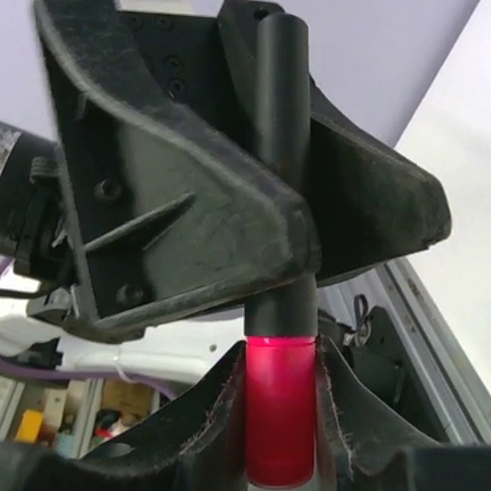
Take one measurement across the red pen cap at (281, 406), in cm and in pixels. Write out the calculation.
Physical span ≈ 3.3 cm
Edge pixels: (281, 336), (281, 487)
Span in the image = 487 − 336 = 151 px
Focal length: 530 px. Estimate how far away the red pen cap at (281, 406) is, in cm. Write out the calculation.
Distance from the camera = focal length × physical span ÷ span in the image = 530 × 3.3 ÷ 151 = 11.6 cm
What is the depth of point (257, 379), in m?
0.114
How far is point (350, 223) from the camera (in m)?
0.127
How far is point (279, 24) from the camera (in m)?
0.113
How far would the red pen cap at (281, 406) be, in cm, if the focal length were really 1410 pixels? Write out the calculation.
Distance from the camera = focal length × physical span ÷ span in the image = 1410 × 3.3 ÷ 151 = 30.8 cm
